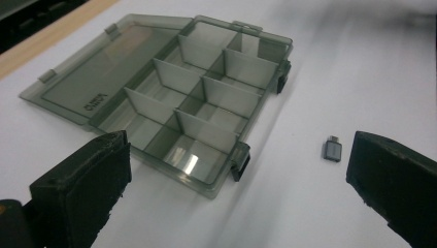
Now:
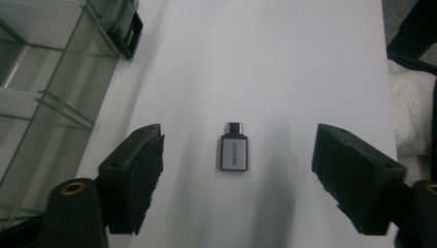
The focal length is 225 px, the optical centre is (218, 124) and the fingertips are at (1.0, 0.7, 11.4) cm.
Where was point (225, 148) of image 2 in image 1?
[329, 147]
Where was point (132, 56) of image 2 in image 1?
[281, 92]
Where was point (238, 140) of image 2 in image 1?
[336, 144]
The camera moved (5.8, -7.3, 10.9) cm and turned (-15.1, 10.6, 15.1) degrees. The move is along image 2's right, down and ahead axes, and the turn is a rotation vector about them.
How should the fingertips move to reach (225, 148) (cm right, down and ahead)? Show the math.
Match in image 1: (329, 147)
Lens distortion: small
Without the rotation = (329, 147) rotated by (15.1, -10.6, -15.1) degrees = (278, 65)
Disparity in y = 65 - 148 = -83 px
Pixels from centre = 65 - 124 = -59 px
Depth = (focal length * move down - pixels from centre * move ahead) / disparity = (225 * (-7.3) - (-59) * 10.9) / (-83) = (-1642.5 - (-643.1)) / (-83) = -999.4 / (-83) = 12.0 cm
Right of the camera = (x - centre x) * depth / focal length = (225 - 218) * 12.0 / 225 = 0.4 cm
Down from the camera = (y - centre y) * depth / focal length = (148 - 124) * 12.0 / 225 = 1.3 cm
Offset = (right, down, depth) - fingertips = (0.4, 1.3, 12.0) - (1.0, 0.7, 11.4) = (-0.6, 0.6, 0.6) cm
Between the fingers? yes
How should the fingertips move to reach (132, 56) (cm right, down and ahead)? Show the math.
Match in image 1: (281, 92)
Lens distortion: small
Without the rotation = (281, 92) rotated by (15.1, -10.6, -15.1) degrees = (222, 19)
Disparity in x = 222 - 132 = 90 px
Pixels from centre = 222 - 218 = 4 px
Depth = (focal length * move right - pixels from centre * move ahead) / disparity = (225 * 5.8 - 4 * 10.9) / 90 = (1305 - 43.6) / 90 = 1261.4 / 90 = 14.0 cm
Right of the camera = (x - centre x) * depth / focal length = (132 - 218) * 14.0 / 225 = -5.4 cm
Down from the camera = (y - centre y) * depth / focal length = (56 - 124) * 14.0 / 225 = -4.2 cm
Offset = (right, down, depth) - fingertips = (-5.4, -4.2, 14.0) - (1.0, 0.7, 11.4) = (-6.4, -4.9, 2.6) cm
Between the fingers? no
